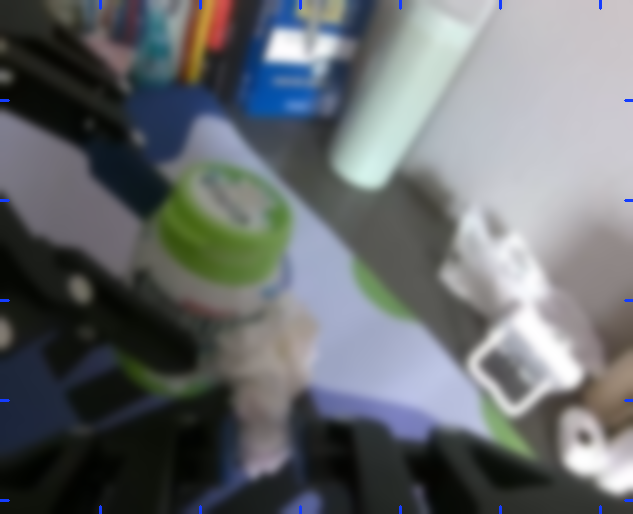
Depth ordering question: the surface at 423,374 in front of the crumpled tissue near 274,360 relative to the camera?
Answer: no
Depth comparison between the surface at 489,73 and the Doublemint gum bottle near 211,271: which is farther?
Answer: the surface at 489,73
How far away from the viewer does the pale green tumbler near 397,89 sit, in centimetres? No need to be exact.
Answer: 34 cm
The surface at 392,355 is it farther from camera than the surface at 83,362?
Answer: yes
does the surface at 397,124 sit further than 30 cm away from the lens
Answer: yes
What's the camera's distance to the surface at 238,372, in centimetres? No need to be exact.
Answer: 13 cm
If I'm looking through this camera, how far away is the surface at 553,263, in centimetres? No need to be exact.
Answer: 38 cm
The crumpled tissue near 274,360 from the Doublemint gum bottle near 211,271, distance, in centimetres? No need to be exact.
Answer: 3 cm
